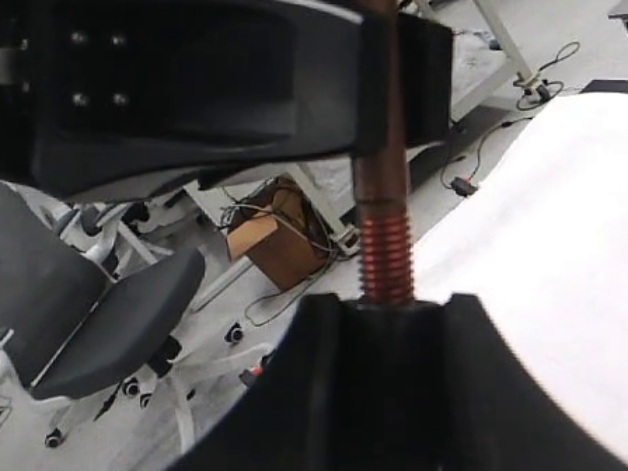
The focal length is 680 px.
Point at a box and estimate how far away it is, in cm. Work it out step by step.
Pixel: (279, 251)
Endpoints: (248, 199), (303, 279)
Size in pixels = sqrt((303 - 248)**2 + (279 - 199)**2) = 97 px
True size ~ 32.8 cm
Distance from the camera = focal length * true size / size in pixels = 680 * 32.8 / 97 = 229.9 cm
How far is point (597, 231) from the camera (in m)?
0.55
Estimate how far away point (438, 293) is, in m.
0.61
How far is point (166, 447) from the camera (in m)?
2.02
